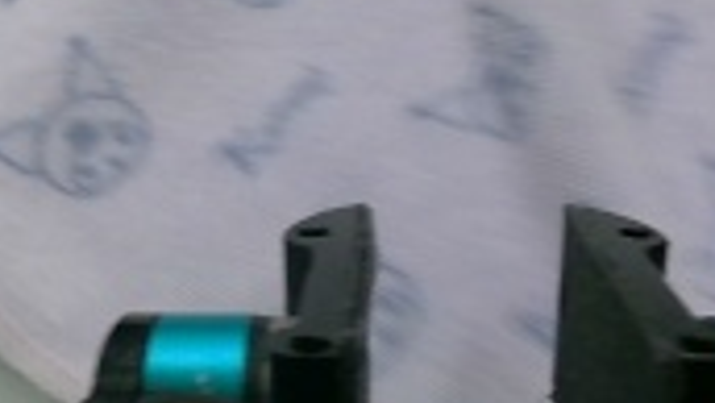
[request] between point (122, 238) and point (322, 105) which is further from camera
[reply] Point (322, 105), I'd say.
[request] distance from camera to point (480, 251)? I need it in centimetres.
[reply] About 14.1 cm.
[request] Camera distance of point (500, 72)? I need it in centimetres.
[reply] Point (500, 72) sits about 16.7 cm away.
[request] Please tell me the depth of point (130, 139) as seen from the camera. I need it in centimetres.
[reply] About 15.9 cm.
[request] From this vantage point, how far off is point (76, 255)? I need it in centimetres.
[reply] Maybe 13.9 cm.
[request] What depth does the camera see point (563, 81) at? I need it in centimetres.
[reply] Approximately 16.5 cm.
